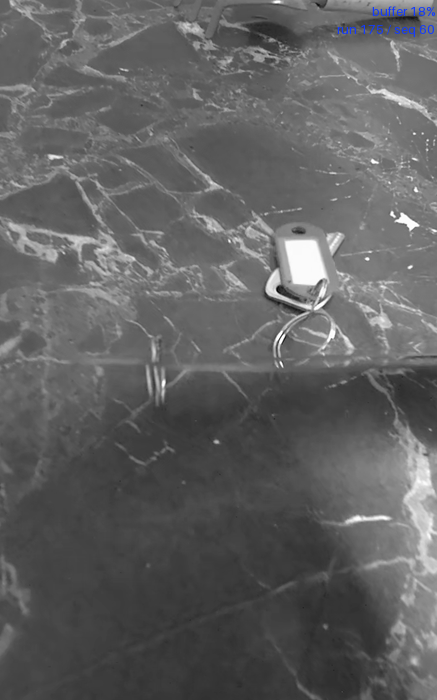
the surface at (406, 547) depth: 11.6 cm
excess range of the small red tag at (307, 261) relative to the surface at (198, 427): 3.9 cm
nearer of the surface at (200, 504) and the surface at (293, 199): the surface at (200, 504)
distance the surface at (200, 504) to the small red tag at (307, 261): 10.6 cm
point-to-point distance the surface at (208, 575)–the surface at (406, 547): 5.4 cm
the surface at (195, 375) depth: 14.8 cm
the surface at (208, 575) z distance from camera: 11.2 cm
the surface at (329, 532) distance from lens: 11.8 cm
